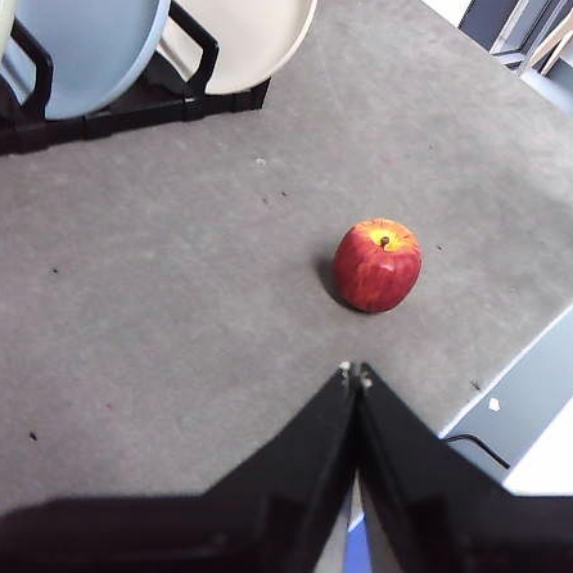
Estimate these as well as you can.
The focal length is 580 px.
Is the rack at pixel (1, 126) situated within 1.1 metres of the tips of the gripper's fingers, straight-line?
Yes
The apple to the right of fingertips?
Yes
Ignoring horizontal offset, is the apple down or up from the rack at pixel (1, 126) in the frame?
down
